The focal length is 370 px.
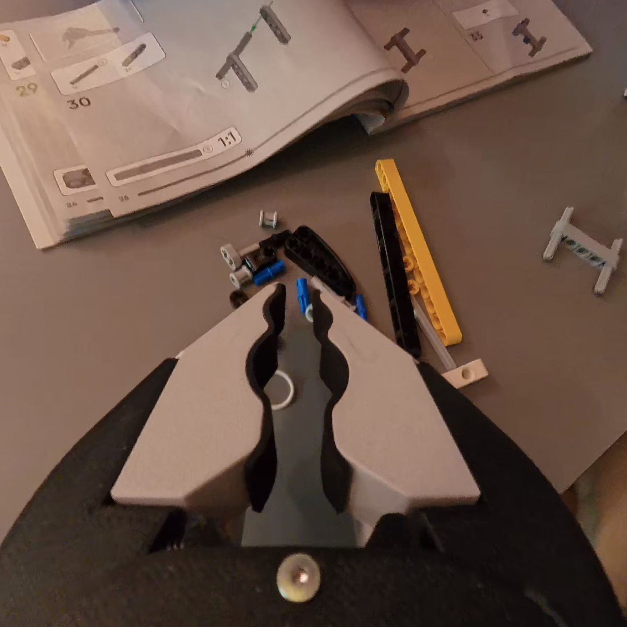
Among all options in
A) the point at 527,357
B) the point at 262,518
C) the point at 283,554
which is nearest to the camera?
the point at 283,554

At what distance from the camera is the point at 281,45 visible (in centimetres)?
18.2

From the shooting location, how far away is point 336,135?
206 millimetres

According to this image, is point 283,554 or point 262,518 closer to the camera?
point 283,554

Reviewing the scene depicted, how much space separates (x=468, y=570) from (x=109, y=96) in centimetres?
22.6

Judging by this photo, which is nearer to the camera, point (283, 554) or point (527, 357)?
point (283, 554)

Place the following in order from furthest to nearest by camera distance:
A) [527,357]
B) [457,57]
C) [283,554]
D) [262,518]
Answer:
[457,57]
[527,357]
[262,518]
[283,554]

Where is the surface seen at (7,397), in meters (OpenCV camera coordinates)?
(-0.114, 0.031, 0.133)

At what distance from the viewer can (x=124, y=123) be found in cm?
17.6

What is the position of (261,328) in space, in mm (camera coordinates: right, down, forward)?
(-15, 5, 107)

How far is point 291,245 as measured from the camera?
172 mm

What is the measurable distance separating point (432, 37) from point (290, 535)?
293mm

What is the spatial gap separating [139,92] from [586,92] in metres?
0.284

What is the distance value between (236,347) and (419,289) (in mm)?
112

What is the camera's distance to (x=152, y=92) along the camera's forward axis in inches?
7.23

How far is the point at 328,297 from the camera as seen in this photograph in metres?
0.125

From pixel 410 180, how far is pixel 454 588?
0.195 m

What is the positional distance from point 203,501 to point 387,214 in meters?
0.157

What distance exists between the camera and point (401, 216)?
18.6cm

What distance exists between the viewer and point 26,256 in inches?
5.99

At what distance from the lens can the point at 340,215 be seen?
7.44 inches

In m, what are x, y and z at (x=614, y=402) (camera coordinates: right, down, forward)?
(0.147, 0.044, 0.182)
